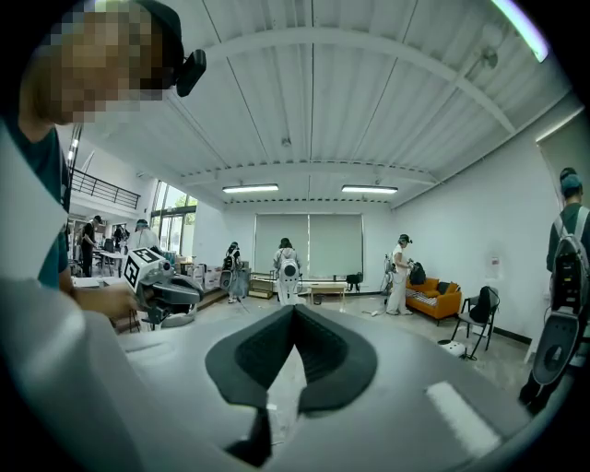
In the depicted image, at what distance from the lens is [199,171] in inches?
103.63

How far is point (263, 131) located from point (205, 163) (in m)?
1.50

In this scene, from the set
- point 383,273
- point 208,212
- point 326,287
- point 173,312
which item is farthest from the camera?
point 208,212

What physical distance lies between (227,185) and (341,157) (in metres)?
2.92

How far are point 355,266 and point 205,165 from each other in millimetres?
5174

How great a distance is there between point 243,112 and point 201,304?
3.83 m

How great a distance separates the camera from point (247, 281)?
4146 mm

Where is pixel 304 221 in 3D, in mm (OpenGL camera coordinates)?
(362, 459, -4770)

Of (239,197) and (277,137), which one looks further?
(239,197)

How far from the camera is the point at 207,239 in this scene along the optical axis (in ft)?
15.90

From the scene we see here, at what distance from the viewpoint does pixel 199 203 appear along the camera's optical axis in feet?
16.49

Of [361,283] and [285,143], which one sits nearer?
[285,143]

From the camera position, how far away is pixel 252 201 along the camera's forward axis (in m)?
4.78

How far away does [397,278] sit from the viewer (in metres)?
2.54

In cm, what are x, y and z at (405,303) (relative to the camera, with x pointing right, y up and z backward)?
(254.7, -158.1, -250.3)

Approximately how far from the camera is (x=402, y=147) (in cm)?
178.1

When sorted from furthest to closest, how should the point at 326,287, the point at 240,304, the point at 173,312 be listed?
the point at 326,287, the point at 240,304, the point at 173,312

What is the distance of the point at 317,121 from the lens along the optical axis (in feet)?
5.06

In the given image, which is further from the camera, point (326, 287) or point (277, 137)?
point (326, 287)

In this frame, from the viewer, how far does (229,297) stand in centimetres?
379.7

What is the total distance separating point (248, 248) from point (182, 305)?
15.299 ft

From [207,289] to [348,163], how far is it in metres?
4.89

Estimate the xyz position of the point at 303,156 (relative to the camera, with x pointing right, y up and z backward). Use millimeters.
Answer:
(175, 1437, -2338)
